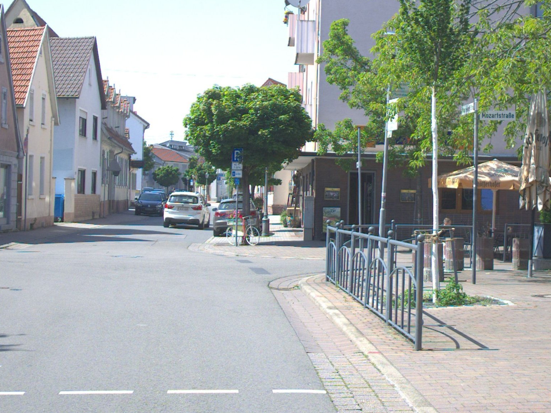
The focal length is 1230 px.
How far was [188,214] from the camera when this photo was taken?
53.6 m

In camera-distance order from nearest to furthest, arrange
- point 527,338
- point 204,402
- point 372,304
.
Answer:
point 204,402
point 527,338
point 372,304

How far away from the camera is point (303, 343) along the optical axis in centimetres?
1197

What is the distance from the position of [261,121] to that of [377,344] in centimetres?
2619

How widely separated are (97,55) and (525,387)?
52924 mm

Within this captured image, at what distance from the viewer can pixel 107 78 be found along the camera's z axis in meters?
63.9

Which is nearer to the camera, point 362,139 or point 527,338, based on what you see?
point 527,338

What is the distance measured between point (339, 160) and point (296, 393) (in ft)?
105

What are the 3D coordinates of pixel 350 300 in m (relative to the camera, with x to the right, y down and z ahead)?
(1.03, 1.28, 16.82)

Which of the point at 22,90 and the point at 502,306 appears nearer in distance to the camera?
the point at 502,306

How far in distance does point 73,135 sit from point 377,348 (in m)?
47.5

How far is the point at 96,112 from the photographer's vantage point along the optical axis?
60595mm

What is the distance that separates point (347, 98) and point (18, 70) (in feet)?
37.3

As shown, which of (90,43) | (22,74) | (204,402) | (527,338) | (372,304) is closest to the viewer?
(204,402)

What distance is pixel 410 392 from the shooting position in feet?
29.8

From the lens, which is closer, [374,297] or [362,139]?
[374,297]

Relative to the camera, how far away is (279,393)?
8.87 metres

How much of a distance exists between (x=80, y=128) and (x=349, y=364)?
158ft

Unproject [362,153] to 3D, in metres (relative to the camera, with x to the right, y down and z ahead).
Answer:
(2.83, -1.73, 40.07)

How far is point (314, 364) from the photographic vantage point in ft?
34.8

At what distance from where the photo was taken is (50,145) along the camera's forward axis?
158ft

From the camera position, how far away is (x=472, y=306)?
50.3 ft

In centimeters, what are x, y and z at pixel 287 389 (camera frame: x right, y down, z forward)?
(9, 133, 903)
